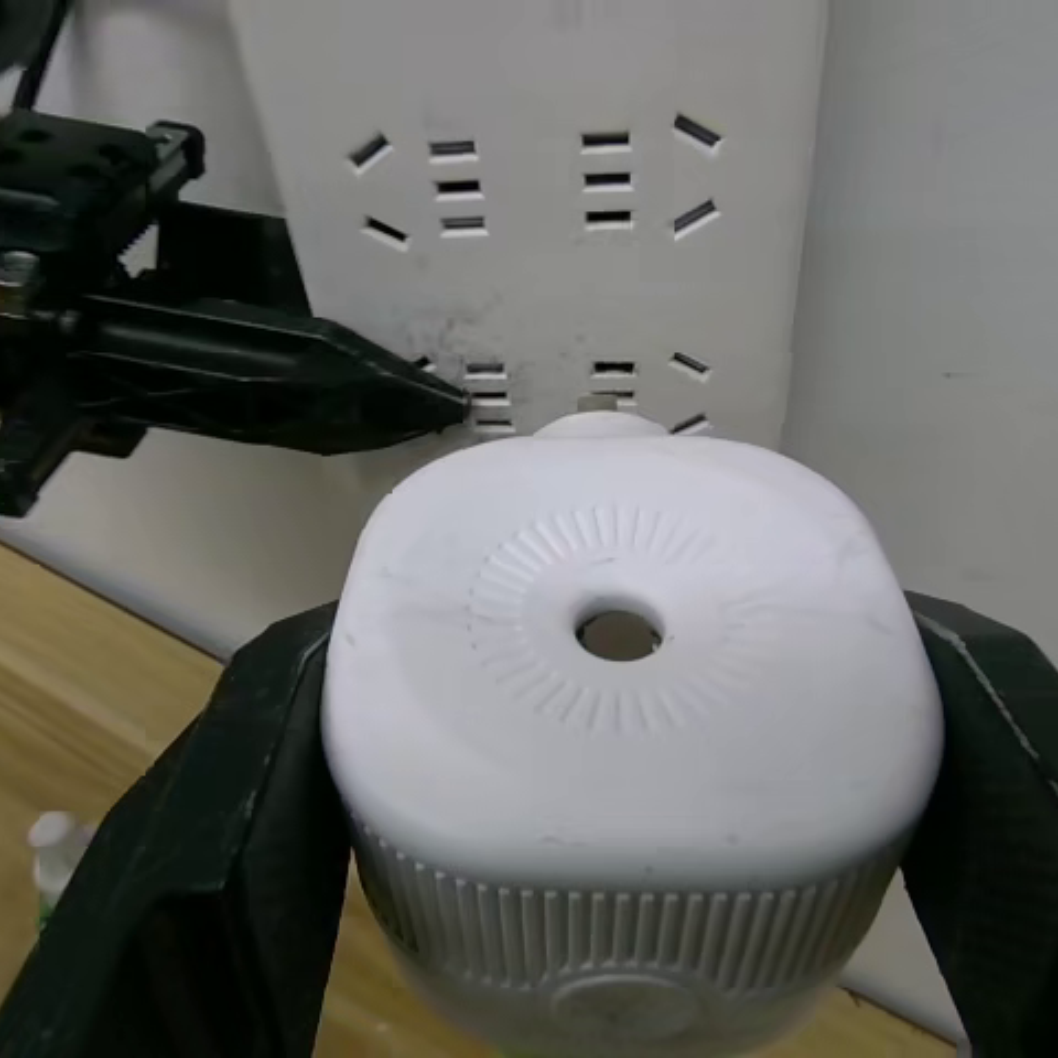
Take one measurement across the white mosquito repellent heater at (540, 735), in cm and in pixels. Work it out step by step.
True span ~ 5.1 cm
Edges: (325, 735), (940, 735)
Apparent span = 940 - 325 = 615 px
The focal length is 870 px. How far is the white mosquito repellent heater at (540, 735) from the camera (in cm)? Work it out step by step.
Depth = focal length * true span / apparent span = 870 * 5.1 / 615 = 7.2 cm
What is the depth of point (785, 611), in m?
0.078
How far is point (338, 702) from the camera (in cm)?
7.3
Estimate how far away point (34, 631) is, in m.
0.450
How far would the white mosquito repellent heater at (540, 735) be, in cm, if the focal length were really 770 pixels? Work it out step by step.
Depth = focal length * true span / apparent span = 770 * 5.1 / 615 = 6.4 cm
